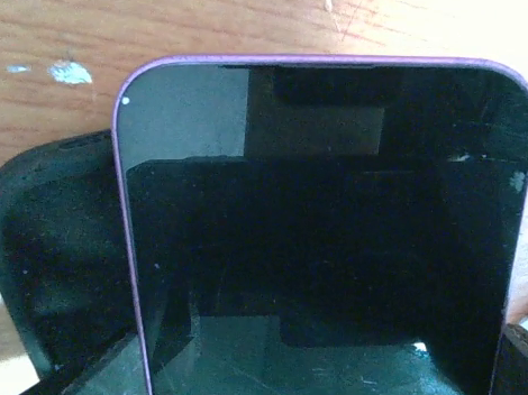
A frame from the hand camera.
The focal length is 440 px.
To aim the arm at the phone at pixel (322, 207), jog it 0.00 meters to the right and 0.04 meters up.
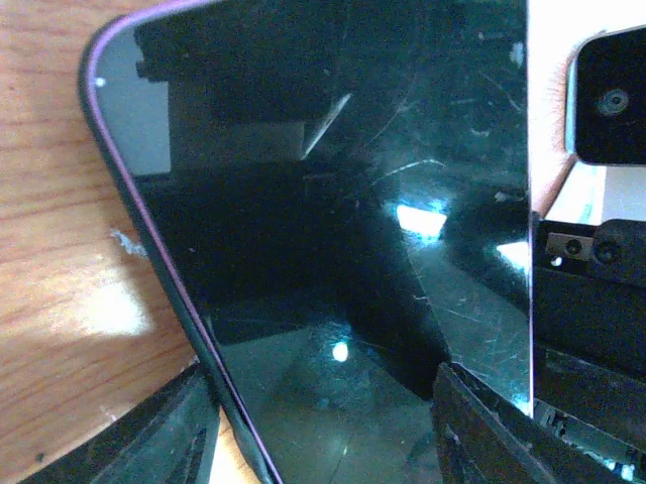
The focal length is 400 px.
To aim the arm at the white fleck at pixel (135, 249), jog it 0.04 meters to the left and 0.04 meters up.
